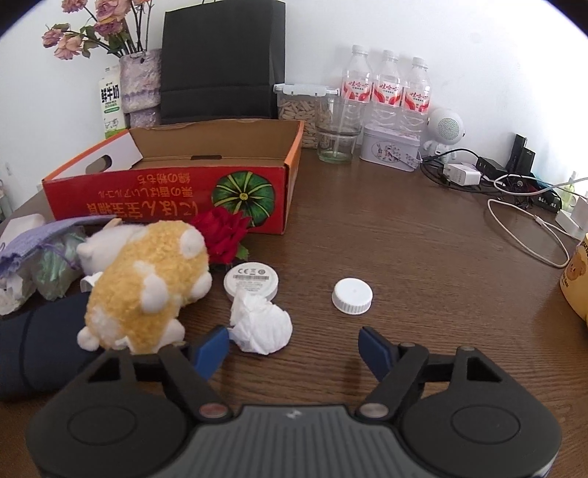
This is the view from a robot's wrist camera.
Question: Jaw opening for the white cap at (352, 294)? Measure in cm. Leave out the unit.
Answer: 3.0

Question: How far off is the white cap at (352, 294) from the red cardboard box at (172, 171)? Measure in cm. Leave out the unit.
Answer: 19.1

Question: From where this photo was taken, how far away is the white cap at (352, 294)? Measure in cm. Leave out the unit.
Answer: 19.8

